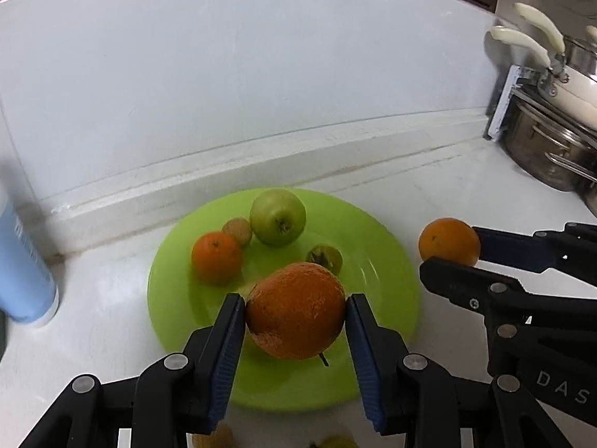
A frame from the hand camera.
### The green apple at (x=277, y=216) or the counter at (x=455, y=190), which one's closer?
the green apple

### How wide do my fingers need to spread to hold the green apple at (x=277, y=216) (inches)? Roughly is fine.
2in

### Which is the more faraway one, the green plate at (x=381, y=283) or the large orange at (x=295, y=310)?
the green plate

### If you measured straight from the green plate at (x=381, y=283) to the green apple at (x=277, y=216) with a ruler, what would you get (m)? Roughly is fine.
0.11m

